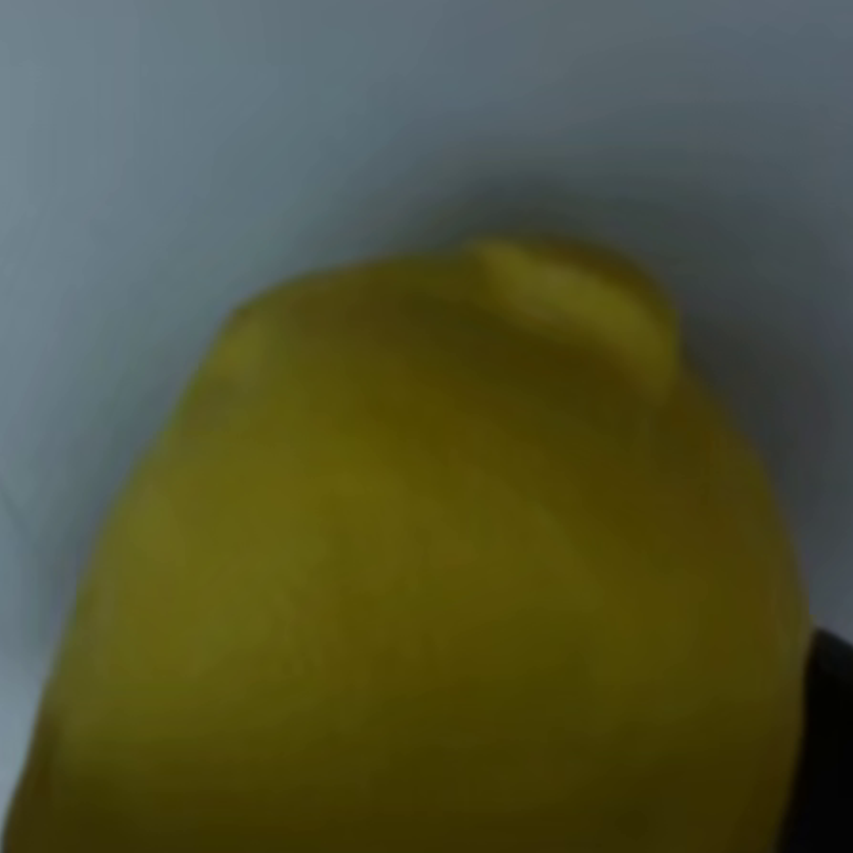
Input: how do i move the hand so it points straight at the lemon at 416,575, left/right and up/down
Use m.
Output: right by 0.003 m, up by 0.029 m
